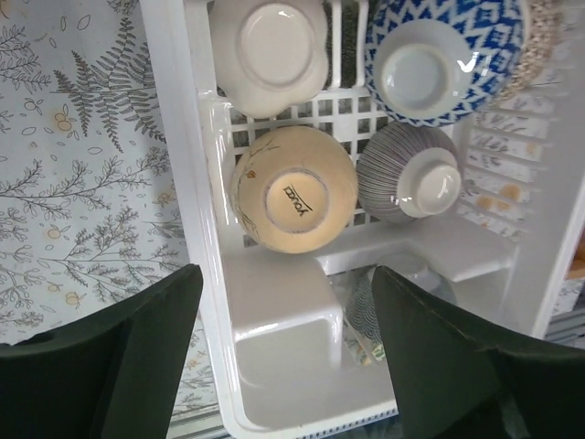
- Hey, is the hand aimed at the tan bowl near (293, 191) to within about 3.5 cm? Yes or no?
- no
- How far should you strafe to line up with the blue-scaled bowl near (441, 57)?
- right: 10.1 cm
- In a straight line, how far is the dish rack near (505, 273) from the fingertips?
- 30.4 cm
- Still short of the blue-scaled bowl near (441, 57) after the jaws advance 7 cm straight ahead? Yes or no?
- yes
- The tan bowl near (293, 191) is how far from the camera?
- 26.2 cm
